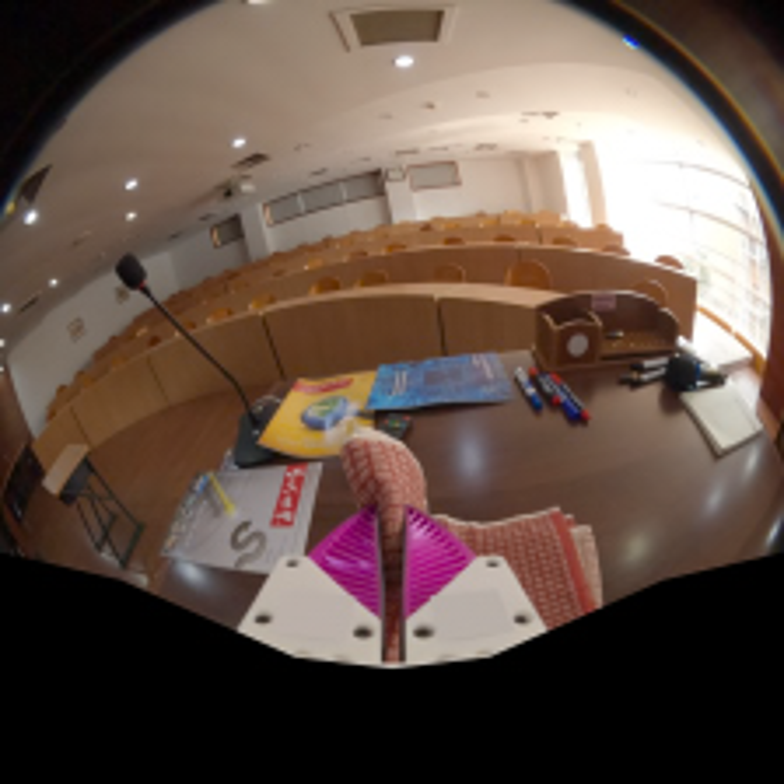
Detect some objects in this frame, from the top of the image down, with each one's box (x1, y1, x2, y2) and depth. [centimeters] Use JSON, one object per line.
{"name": "black gooseneck microphone", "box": [116, 256, 276, 469], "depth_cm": 53.9}
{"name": "wooden chair", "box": [504, 259, 553, 290], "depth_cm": 226.6}
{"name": "wooden chair", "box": [434, 262, 466, 284], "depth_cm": 252.1}
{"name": "wooden chair", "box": [354, 270, 388, 287], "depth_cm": 289.1}
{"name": "wooden chair", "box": [308, 276, 340, 294], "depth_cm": 315.4}
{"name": "wooden desk organizer", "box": [536, 290, 679, 371], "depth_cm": 52.7}
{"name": "wooden chair", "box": [248, 294, 276, 312], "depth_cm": 350.8}
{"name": "blue booklet", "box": [368, 354, 514, 410], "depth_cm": 62.6}
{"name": "marker pen", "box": [528, 368, 564, 406], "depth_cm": 52.2}
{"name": "yellow booklet", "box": [259, 371, 374, 458], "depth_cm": 59.7}

